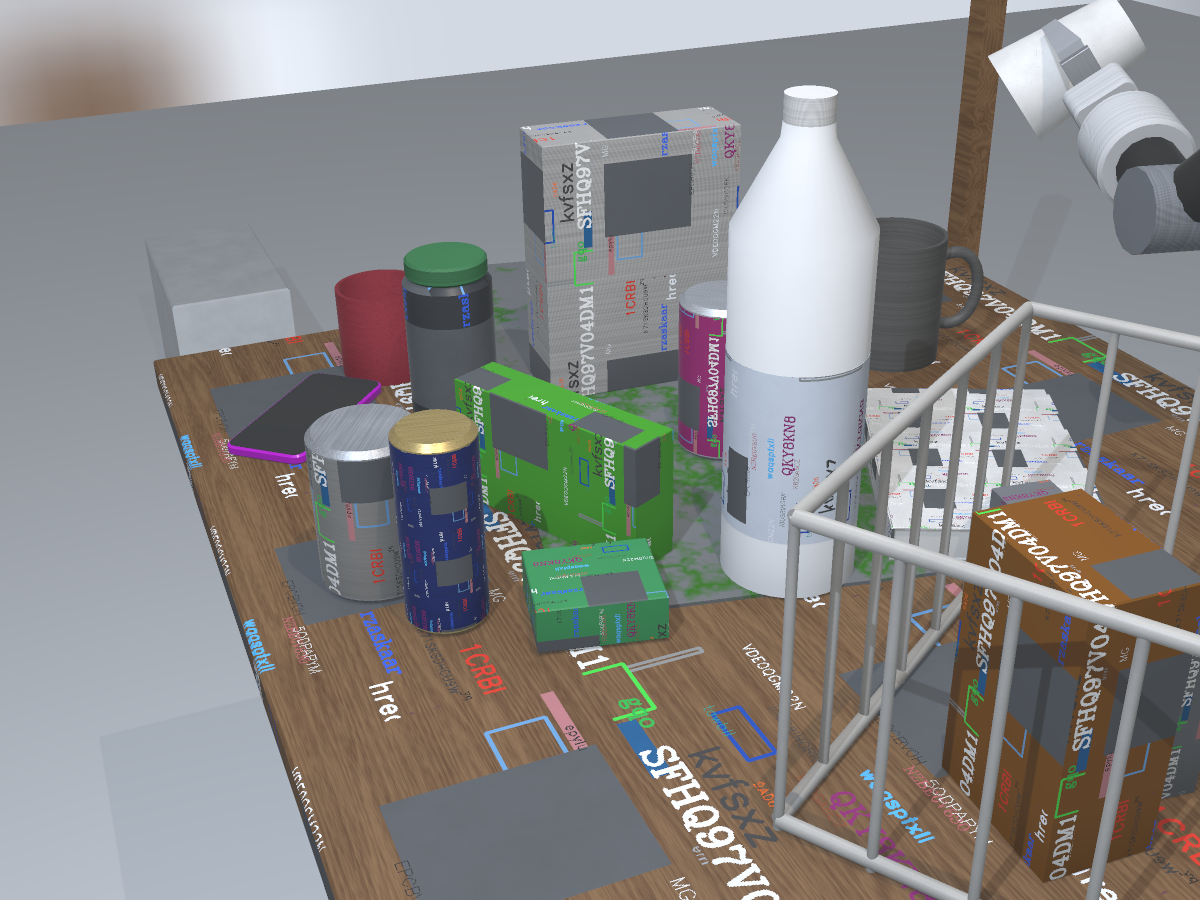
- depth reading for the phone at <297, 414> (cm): 113.5
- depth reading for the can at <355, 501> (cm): 87.2
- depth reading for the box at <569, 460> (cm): 93.4
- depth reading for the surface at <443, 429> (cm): 83.1
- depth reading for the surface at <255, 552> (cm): 96.8
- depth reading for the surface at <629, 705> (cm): 81.4
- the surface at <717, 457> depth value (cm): 106.1
